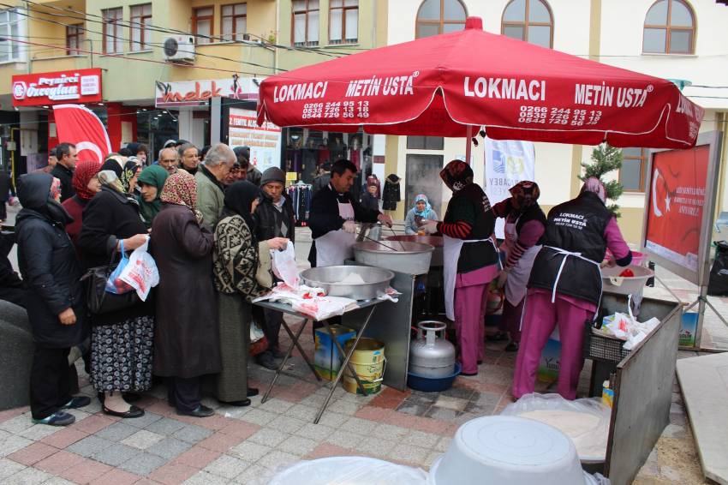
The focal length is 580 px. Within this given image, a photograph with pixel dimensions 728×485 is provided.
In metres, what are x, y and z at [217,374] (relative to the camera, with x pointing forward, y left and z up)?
(4.11, 1.04, -0.94)

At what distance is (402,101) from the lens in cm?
367

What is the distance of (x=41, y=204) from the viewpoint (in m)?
3.52

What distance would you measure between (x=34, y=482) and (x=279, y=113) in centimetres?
281

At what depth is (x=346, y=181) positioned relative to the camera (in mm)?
5160

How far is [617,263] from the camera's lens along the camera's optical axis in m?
4.19

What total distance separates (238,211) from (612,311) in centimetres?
290

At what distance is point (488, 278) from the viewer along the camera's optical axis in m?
4.81

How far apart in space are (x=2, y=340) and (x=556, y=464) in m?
3.65

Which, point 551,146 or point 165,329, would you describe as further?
point 551,146

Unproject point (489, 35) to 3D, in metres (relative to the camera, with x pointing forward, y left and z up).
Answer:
(4.57, -0.99, 1.63)

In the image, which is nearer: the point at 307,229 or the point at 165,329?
the point at 165,329

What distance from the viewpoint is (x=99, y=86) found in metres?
19.0

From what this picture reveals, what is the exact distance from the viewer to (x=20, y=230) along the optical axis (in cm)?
353

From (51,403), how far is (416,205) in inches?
281

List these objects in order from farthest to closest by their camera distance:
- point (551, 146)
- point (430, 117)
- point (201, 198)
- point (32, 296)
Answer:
point (551, 146) → point (430, 117) → point (201, 198) → point (32, 296)

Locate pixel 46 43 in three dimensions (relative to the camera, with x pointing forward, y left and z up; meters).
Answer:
(20.88, 11.40, 7.15)

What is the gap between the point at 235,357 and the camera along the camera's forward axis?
406cm

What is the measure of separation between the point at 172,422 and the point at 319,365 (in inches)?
48.8

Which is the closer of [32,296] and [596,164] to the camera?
[32,296]

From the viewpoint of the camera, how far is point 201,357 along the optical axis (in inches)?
154

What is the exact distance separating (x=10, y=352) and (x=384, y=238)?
10.2 ft

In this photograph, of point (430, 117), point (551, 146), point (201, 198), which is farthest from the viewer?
point (551, 146)
